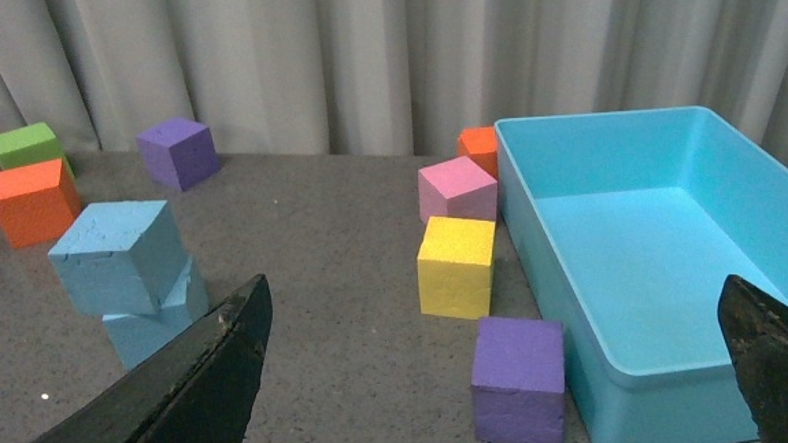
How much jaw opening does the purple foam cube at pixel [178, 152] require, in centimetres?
That'd be about 8 centimetres.

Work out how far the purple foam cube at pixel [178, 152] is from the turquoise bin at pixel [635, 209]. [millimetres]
Around 514 millimetres, point to point.

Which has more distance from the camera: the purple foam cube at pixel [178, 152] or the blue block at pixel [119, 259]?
The purple foam cube is the more distant one.

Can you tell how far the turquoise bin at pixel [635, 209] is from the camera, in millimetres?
Looks like 594 millimetres.

